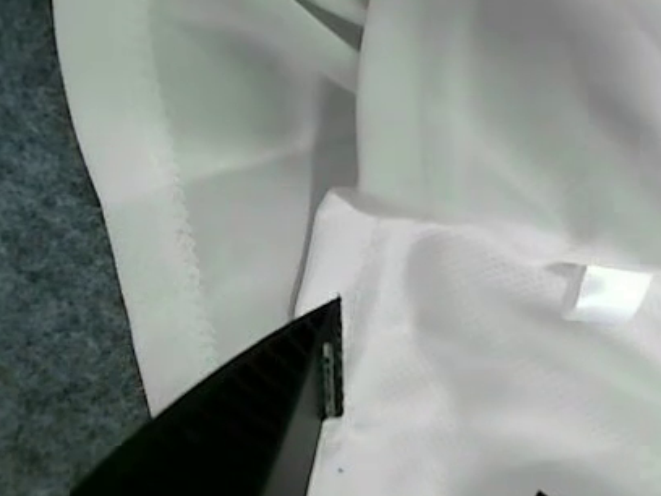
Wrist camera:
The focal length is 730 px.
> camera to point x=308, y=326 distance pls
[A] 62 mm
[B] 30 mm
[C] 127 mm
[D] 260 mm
C
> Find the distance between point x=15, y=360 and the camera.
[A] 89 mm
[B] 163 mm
B
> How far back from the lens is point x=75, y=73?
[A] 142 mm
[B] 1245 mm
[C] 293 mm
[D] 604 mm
A
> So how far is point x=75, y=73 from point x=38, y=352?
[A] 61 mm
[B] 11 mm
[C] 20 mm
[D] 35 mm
A
